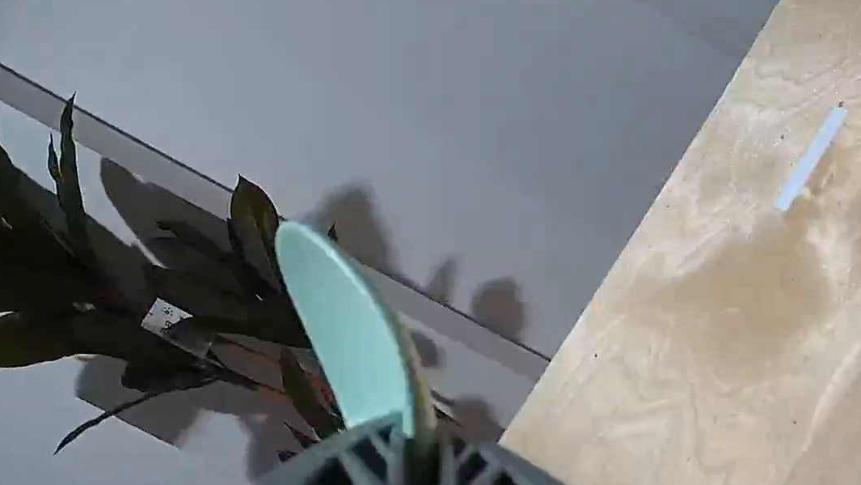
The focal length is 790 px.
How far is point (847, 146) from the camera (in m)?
0.270
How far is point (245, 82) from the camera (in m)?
1.650
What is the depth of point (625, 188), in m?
1.718
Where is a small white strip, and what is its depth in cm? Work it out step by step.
Pixel: (798, 180)
Edges: (779, 210), (843, 106)
Apparent size = sqrt((843 - 779)**2 + (210 - 106)**2) = 122 px
Real size ~ 4.6 cm
Distance from the camera = focal length * real size / apparent size = 790 * 4.6 / 122 = 29.8 cm
